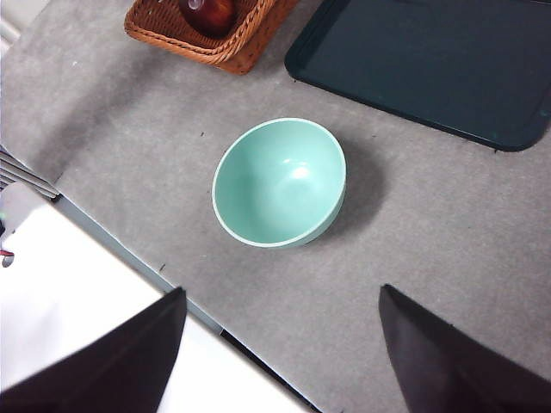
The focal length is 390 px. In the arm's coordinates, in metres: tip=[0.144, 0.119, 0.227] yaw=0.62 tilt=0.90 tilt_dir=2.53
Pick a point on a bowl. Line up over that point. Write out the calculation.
Bowl: at (280, 181)
Spot straight below the gripper: (385, 358)
Error right in the image: about -0.084 m
Error up in the image: about 0.165 m
Image right, in the arm's axes = (cos(yaw), sin(yaw)) = (cos(0.62), sin(0.62)) = (0.814, 0.581)
Image up, in the arm's axes = (-sin(yaw), cos(yaw)) = (-0.581, 0.814)
Move = error right * image right + error up * image up = -0.084 * (0.814, 0.581) + 0.165 * (-0.581, 0.814) = (-0.164, 0.086) m
Goal = tip + move = (0.144, 0.119) + (-0.164, 0.086) = (-0.020, 0.205) m
Length of the move = sqrt((-0.164)^2 + 0.086^2) = 0.185 m
Lined up to begin with (within 0.02 m)? 0.185 >= 0.02, so no
